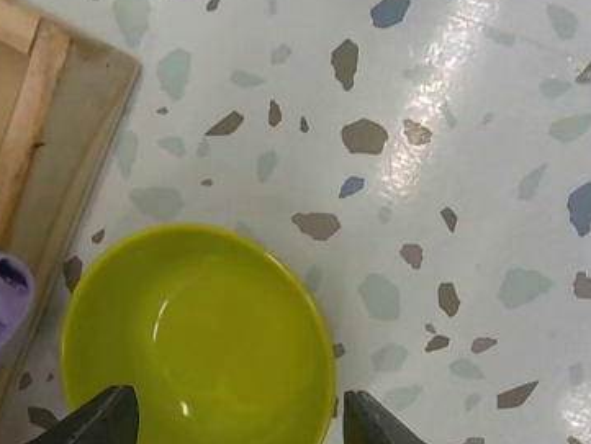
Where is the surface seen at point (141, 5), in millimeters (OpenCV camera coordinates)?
(-69, -95, 293)

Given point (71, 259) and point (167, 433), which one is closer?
point (167, 433)

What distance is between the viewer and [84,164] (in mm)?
285

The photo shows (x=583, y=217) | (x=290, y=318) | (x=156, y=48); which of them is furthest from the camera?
(x=156, y=48)

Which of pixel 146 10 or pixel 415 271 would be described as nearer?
pixel 415 271

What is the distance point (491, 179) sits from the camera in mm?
256

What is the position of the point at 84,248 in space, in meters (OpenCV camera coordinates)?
(-0.102, 0.013, 0.304)

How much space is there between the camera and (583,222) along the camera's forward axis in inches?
9.73

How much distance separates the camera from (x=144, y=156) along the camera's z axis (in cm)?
29.4

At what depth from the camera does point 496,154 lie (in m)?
0.255

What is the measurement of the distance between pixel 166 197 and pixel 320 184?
0.072m

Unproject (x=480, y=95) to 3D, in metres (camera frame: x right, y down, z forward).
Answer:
(0.071, -0.048, 0.256)

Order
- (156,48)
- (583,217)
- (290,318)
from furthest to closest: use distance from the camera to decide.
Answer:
1. (156,48)
2. (290,318)
3. (583,217)

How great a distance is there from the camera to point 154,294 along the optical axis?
0.275 meters

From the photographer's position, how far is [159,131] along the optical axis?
0.292 meters

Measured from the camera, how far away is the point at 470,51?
0.257 m

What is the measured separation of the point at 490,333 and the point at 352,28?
135 mm

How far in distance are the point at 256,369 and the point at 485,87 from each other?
0.485 ft

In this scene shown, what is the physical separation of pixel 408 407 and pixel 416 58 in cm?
14.3

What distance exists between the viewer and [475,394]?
25.9cm

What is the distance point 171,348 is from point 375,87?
5.58 inches

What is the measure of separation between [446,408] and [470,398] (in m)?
0.011
